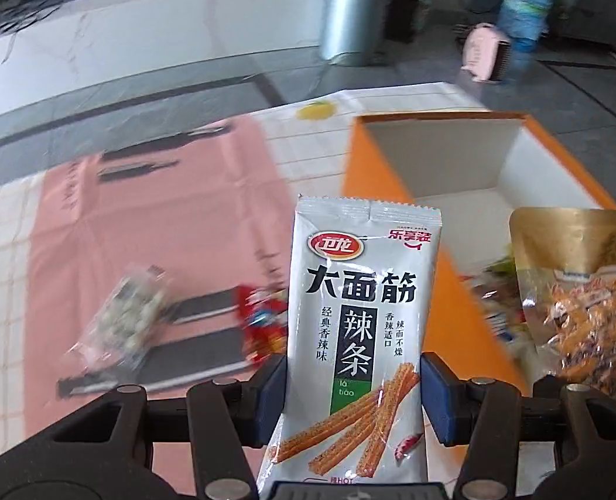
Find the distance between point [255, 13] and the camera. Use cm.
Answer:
151.8 cm or so.
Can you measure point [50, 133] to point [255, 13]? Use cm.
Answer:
Approximately 87.7 cm.
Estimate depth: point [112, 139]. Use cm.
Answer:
It's roughly 120.9 cm from the lens.
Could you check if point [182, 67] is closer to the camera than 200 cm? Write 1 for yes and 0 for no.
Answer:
1
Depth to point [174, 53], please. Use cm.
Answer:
It's about 149.9 cm away.
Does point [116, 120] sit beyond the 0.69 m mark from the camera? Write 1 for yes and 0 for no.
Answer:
1
